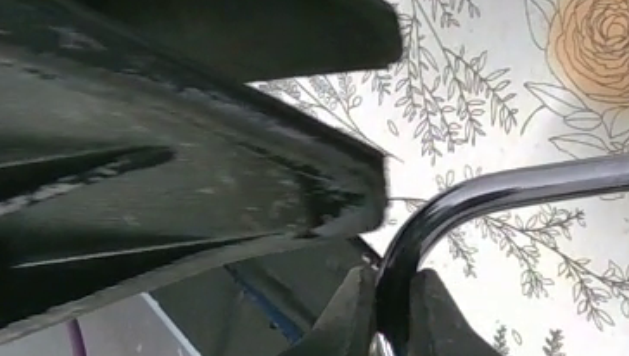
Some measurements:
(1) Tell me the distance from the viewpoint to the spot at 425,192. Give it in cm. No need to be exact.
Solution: 25 cm
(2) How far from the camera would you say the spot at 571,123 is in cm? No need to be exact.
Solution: 20 cm
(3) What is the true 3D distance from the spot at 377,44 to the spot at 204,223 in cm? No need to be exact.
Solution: 6 cm
